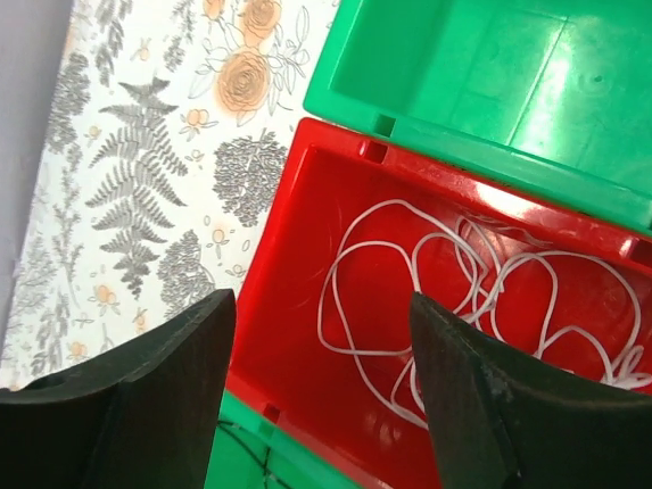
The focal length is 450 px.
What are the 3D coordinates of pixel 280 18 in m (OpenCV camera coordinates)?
(-0.027, -0.134, 0.265)

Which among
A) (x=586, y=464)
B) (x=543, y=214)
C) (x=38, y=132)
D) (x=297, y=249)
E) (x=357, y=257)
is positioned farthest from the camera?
(x=38, y=132)

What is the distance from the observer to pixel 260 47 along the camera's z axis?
0.892ft

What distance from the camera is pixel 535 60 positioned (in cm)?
20.5

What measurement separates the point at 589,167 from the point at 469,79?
0.228ft

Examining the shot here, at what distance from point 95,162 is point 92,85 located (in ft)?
0.190

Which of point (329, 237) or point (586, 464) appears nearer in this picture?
point (586, 464)

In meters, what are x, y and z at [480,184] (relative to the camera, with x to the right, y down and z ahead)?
(0.050, -0.019, 0.145)

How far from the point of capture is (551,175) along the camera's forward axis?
135 mm

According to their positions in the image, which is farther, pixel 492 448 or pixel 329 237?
pixel 329 237

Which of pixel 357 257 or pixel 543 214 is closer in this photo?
pixel 543 214

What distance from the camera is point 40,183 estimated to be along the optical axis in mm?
370

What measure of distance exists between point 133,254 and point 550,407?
316 millimetres

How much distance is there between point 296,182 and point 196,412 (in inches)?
3.76

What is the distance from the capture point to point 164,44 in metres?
0.305

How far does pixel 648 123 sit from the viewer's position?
0.187m

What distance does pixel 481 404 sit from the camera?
83 mm

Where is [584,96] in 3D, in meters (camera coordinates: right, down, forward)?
(0.114, -0.066, 0.197)

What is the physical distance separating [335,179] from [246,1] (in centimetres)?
16.0

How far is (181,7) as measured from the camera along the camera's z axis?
29.8 cm

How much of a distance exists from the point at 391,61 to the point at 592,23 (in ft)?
0.296

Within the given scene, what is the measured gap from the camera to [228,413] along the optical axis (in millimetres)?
192

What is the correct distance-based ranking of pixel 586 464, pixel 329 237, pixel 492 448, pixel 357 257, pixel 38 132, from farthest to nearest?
1. pixel 38 132
2. pixel 357 257
3. pixel 329 237
4. pixel 492 448
5. pixel 586 464
